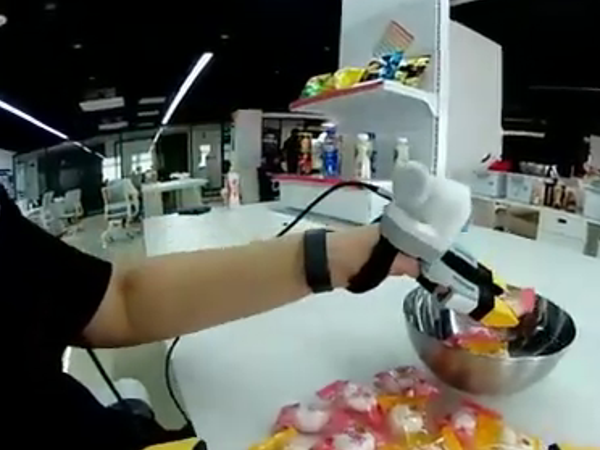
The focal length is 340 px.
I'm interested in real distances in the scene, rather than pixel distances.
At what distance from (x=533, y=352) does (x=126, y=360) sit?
208.1 centimetres

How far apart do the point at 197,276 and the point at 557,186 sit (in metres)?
2.657

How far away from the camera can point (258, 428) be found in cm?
28.6

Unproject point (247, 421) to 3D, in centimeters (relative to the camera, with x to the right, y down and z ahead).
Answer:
(-6.0, 19.1, 29.6)

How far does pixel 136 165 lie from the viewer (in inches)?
261.46

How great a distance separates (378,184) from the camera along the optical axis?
117.8cm

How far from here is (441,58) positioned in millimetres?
1197

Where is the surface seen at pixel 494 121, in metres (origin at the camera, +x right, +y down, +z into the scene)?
(2.003, -1.205, 3.122)

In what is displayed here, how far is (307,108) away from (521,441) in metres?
1.587

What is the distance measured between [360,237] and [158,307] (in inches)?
8.61

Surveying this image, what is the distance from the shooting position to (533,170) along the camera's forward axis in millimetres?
2300

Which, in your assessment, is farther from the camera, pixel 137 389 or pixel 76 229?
pixel 76 229

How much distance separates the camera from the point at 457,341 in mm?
341

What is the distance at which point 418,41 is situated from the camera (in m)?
1.265

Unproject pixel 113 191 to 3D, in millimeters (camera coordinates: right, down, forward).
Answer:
(-3231, -699, 5235)

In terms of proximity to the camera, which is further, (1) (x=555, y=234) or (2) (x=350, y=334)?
(1) (x=555, y=234)

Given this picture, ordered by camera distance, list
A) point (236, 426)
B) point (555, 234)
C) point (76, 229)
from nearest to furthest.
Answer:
point (236, 426), point (555, 234), point (76, 229)

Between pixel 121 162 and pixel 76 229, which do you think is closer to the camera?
pixel 76 229

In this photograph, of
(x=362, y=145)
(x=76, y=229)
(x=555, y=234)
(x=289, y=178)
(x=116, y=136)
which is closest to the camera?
(x=362, y=145)

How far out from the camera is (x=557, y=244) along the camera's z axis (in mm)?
1938

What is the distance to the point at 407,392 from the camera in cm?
30.0

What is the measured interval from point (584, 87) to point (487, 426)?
5.549 metres

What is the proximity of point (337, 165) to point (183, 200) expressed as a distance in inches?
215.35
